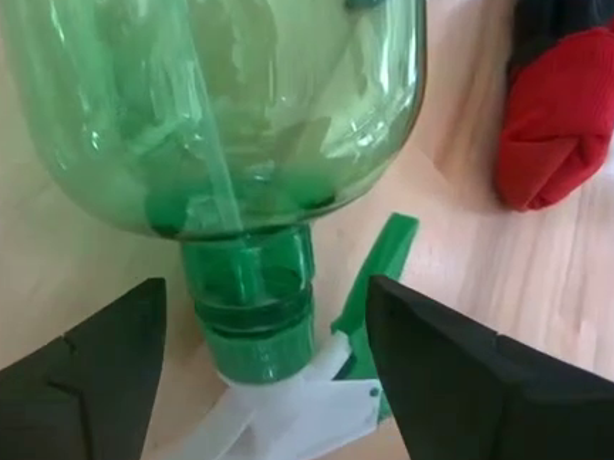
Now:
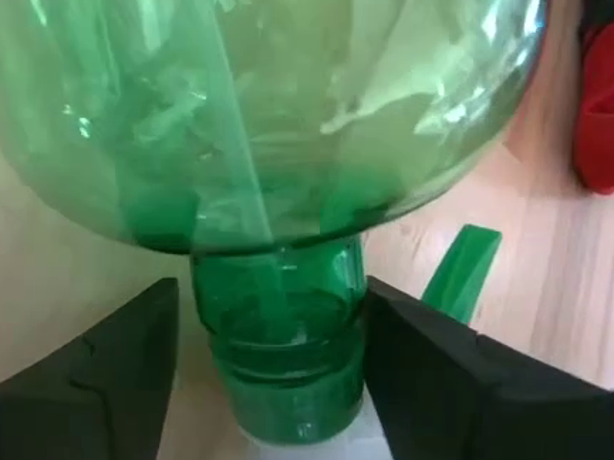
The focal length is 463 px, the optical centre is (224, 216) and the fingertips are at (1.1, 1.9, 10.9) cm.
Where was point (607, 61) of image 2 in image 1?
[523, 97]
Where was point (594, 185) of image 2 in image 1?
[512, 203]
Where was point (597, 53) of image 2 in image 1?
[518, 88]
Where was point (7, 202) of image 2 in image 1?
[3, 193]
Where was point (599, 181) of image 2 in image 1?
[514, 199]
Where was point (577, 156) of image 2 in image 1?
[497, 177]
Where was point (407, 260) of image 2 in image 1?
[344, 256]
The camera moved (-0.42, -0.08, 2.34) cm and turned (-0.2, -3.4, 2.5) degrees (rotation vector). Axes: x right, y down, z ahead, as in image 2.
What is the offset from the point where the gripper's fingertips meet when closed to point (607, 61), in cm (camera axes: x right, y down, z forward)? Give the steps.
Match in image 1: (523, 97)
Lens distortion: small
With the camera's turn undone = (523, 97) rotated by (0.2, 3.4, -2.5) degrees = (558, 76)
Disparity in x = 558 - 607 = -49 px
Pixels from centre = 558 - 224 = 334 px
Depth = (focal length * move right - pixels from centre * move ahead) / disparity = (463 * (-0.42) - 334 * 2.34) / (-49) = (-194.46 - 781.56) / (-49) = -976.02 / (-49) = 19.9 cm
Right of the camera ≈ 16.7 cm
Down from the camera ≈ -6.8 cm
From the fingertips = (right, down, depth) - fingertips = (16.7, -6.8, 19.9) - (1.1, 1.9, 10.9) = (15.6, -8.7, 9.0) cm
Would closing now pinch that exact spot? no
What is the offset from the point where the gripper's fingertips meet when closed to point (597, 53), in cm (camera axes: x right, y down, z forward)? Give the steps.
Match in image 1: (518, 88)
Lens distortion: small
With the camera's turn undone = (518, 88) rotated by (0.2, 3.4, -2.5) degrees = (552, 67)
Disparity in x = 552 - 597 = -45 px
Pixels from centre = 552 - 224 = 328 px
Depth = (focal length * move right - pixels from centre * move ahead) / disparity = (463 * (-0.42) - 328 * 2.34) / (-45) = (-194.46 - 767.52) / (-45) = -961.98 / (-45) = 21.4 cm
Right of the camera ≈ 17.5 cm
Down from the camera ≈ -7.7 cm
From the fingertips = (right, down, depth) - fingertips = (17.5, -7.7, 21.4) - (1.1, 1.9, 10.9) = (16.4, -9.6, 10.5) cm
Would closing now pinch that exact spot? no
